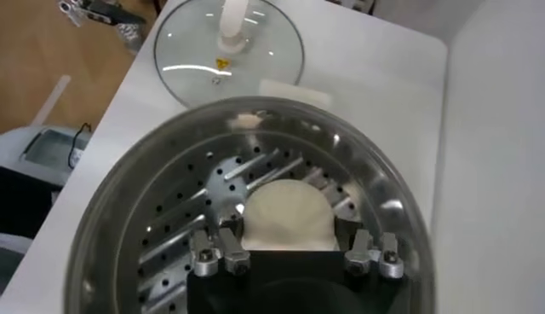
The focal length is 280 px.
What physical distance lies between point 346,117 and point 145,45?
0.407 metres

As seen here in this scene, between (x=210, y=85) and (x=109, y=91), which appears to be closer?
(x=210, y=85)

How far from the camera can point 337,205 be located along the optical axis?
313 millimetres

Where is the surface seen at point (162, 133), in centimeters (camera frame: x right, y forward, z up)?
(-9.9, 24.6, 2.3)

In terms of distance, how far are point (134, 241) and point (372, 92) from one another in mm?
485

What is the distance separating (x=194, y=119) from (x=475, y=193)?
0.423m

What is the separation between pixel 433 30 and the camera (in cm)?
72.0

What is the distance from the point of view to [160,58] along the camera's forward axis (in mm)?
529

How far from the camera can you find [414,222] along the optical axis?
0.811 ft

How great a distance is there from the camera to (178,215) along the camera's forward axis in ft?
0.960

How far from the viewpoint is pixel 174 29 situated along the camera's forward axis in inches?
21.69

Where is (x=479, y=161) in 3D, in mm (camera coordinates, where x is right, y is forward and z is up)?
(317, 434, -2)

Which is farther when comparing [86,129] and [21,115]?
[21,115]

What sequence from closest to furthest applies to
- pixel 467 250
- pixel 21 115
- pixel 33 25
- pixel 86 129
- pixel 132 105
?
pixel 467 250 → pixel 132 105 → pixel 86 129 → pixel 21 115 → pixel 33 25

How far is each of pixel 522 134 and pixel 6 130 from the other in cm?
170.5

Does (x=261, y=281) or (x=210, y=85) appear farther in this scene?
(x=210, y=85)

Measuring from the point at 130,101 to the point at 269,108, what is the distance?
0.344 m

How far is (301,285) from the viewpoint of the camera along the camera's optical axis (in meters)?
0.137

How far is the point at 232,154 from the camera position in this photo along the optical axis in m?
0.315

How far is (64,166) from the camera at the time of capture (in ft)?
3.303

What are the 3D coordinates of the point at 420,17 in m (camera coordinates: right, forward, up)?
(0.427, 0.827, 0.421)

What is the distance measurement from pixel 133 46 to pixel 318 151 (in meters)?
1.378

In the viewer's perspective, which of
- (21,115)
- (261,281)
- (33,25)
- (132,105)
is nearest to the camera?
(261,281)
